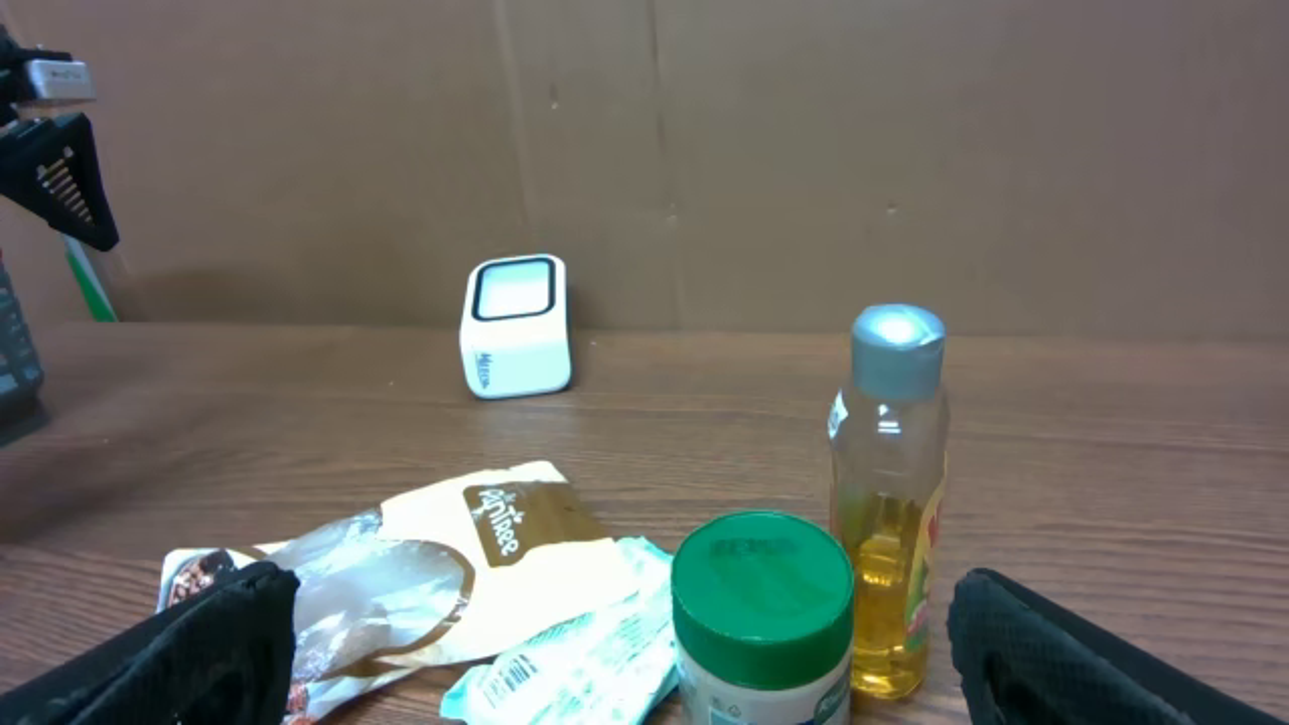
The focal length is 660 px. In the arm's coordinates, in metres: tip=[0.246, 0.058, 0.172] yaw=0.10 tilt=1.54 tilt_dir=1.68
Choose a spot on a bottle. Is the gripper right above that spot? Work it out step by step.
Bottle: at (889, 421)
Spot straight below the gripper: below the picture
Error right in the picture ≈ 0.081 m
Error up in the picture ≈ 0.127 m
Picture right, in the arm's axes = (cos(yaw), sin(yaw)) = (cos(0.10), sin(0.10)) = (0.995, 0.100)
Picture up, in the arm's axes = (-sin(yaw), cos(yaw)) = (-0.100, 0.995)
Move = error right * picture right + error up * picture up = 0.081 * (0.995, 0.100) + 0.127 * (-0.100, 0.995) = (0.068, 0.134) m
New position = tip + move = (0.246, 0.058) + (0.068, 0.134) = (0.314, 0.192) m
Length of the move = sqrt(0.068^2 + 0.134^2) = 0.150 m
Lined up (within 0.02 m)? 0.150 >= 0.02, so no
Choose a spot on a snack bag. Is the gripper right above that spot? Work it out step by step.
Snack bag: at (440, 574)
Spot straight below the gripper: below the picture
Error right in the picture ≈ -0.115 m
Error up in the picture ≈ 0.171 m
Picture right, in the arm's axes = (cos(yaw), sin(yaw)) = (cos(0.10), sin(0.10)) = (0.995, 0.100)
Picture up, in the arm's axes = (-sin(yaw), cos(yaw)) = (-0.100, 0.995)
Move = error right * picture right + error up * picture up = -0.115 * (0.995, 0.100) + 0.171 * (-0.100, 0.995) = (-0.132, 0.159) m
New position = tip + move = (0.246, 0.058) + (-0.132, 0.159) = (0.114, 0.217) m
Length of the move = sqrt((-0.132)^2 + 0.159^2) = 0.207 m
Lined up (within 0.02 m)? 0.207 >= 0.02, so no
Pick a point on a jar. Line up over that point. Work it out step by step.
Jar: at (762, 581)
Spot straight below the gripper: below the picture
Error right in the picture ≈ 0.032 m
Error up in the picture ≈ 0.101 m
Picture right, in the arm's axes = (cos(yaw), sin(yaw)) = (cos(0.10), sin(0.10)) = (0.995, 0.100)
Picture up, in the arm's axes = (-sin(yaw), cos(yaw)) = (-0.100, 0.995)
Move = error right * picture right + error up * picture up = 0.032 * (0.995, 0.100) + 0.101 * (-0.100, 0.995) = (0.022, 0.104) m
New position = tip + move = (0.246, 0.058) + (0.022, 0.104) = (0.268, 0.162) m
Length of the move = sqrt(0.022^2 + 0.104^2) = 0.106 m
Lined up before moving (within 0.02 m)? 0.106 >= 0.02, so no
